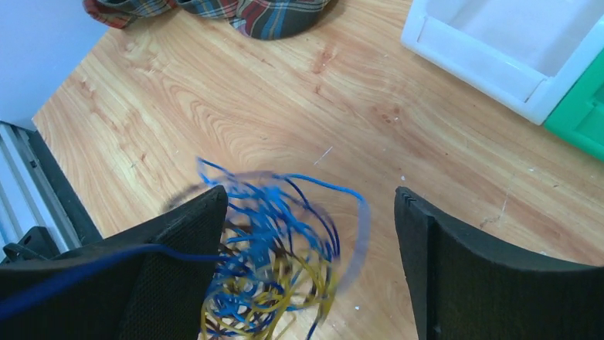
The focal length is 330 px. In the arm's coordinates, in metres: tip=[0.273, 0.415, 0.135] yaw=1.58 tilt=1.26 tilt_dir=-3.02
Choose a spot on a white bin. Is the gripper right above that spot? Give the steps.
White bin: pixel (512, 27)
Going straight down, the gripper lands at: (368, 232)
Error right in the image ~ 0.128 m
Error up in the image ~ 0.158 m
Image right, in the arm's axes = (cos(yaw), sin(yaw)) = (cos(1.58), sin(1.58)) = (-0.009, 1.000)
Image up, in the arm's axes = (-sin(yaw), cos(yaw)) = (-1.000, -0.009)
Move = error right * image right + error up * image up = 0.128 * (-0.009, 1.000) + 0.158 * (-1.000, -0.009) = (-0.159, 0.127) m
Goal = tip + move = (0.273, 0.415) + (-0.159, 0.127) = (0.114, 0.542) m
Distance to move = sqrt((-0.159)**2 + 0.127**2) = 0.203 m
Lined up (within 0.02 m)? 0.203 >= 0.02, so no
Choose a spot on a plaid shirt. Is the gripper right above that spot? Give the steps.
Plaid shirt: pixel (271, 1)
Going straight down, the gripper lands at: (368, 232)
Error right in the image ~ -0.085 m
Error up in the image ~ 0.235 m
Image right, in the arm's axes = (cos(yaw), sin(yaw)) = (cos(1.58), sin(1.58)) = (-0.009, 1.000)
Image up, in the arm's axes = (-sin(yaw), cos(yaw)) = (-1.000, -0.009)
Move = error right * image right + error up * image up = -0.085 * (-0.009, 1.000) + 0.235 * (-1.000, -0.009) = (-0.234, -0.087) m
Goal = tip + move = (0.273, 0.415) + (-0.234, -0.087) = (0.039, 0.328) m
Distance to move = sqrt((-0.234)**2 + (-0.087)**2) = 0.250 m
Lined up (within 0.02 m)? 0.250 >= 0.02, so no
